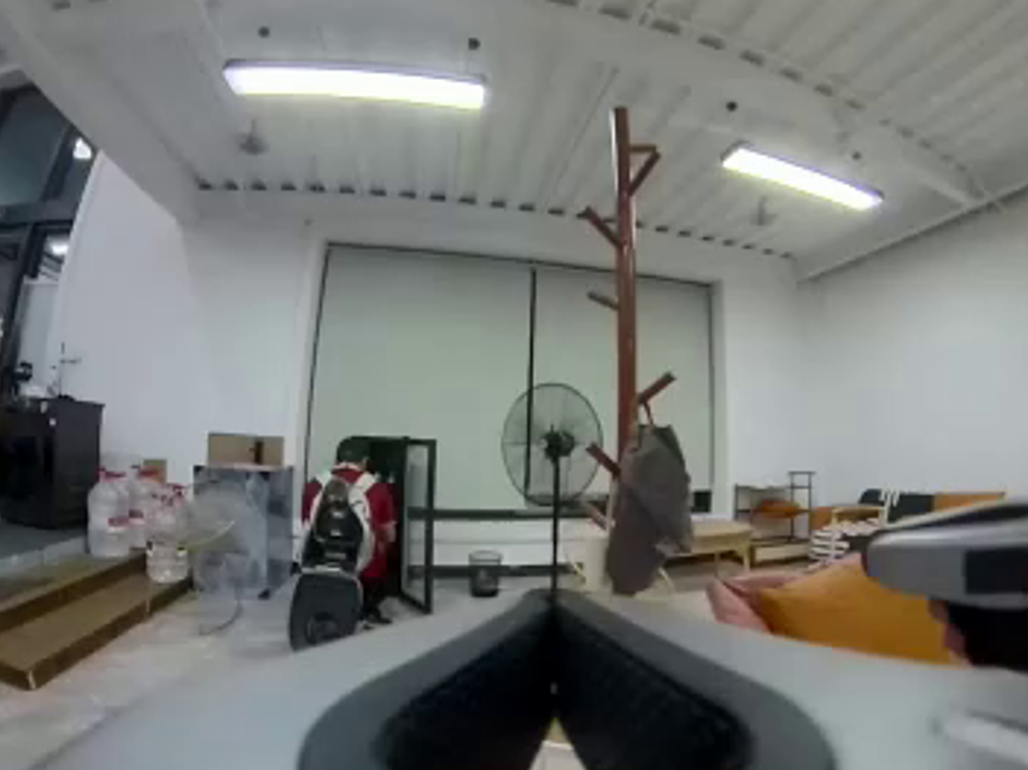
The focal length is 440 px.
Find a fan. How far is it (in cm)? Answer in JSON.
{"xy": [549, 428], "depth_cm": 277.2}
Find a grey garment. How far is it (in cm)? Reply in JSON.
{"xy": [654, 528], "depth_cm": 61.1}
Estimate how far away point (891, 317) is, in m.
2.954
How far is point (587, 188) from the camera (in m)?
3.059
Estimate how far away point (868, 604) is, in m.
0.549
